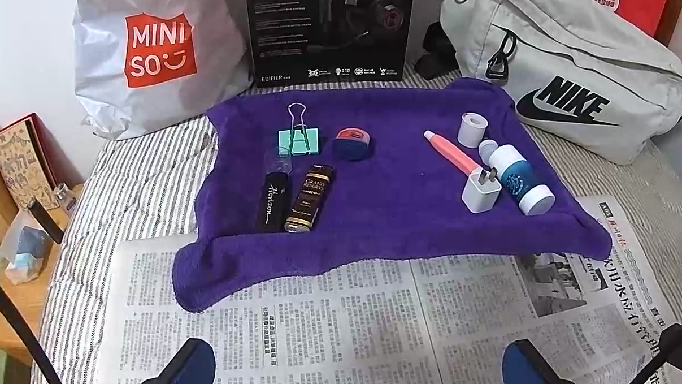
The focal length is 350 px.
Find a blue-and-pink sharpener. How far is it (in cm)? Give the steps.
Location: (352, 141)
Edges: (332, 144), (370, 144)
Size in the image = 370 - 332 = 38 px
Physical size: about 3.9 cm
Depth = focal length * physical size / size in the image = 350 * 3.9 / 38 = 35.9 cm
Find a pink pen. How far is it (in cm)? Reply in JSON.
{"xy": [447, 149], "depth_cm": 35.1}
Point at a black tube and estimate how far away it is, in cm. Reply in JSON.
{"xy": [274, 201], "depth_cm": 29.7}
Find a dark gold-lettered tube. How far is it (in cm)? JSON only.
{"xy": [311, 198], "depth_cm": 30.4}
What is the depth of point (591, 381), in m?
0.215
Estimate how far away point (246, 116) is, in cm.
35.3
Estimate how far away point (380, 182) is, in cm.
33.3
